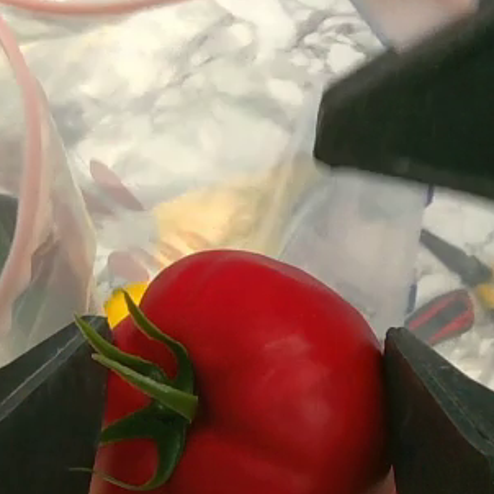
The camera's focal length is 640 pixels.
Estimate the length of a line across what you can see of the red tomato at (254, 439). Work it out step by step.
Real size ~ 6.0 cm
Opposite edges: (105, 417), (386, 460)
Apparent size = sqrt((386 - 105)**2 + (460 - 417)**2) = 284 px
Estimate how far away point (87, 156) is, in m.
0.496
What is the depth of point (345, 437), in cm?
12.4
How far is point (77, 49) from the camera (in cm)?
52.8
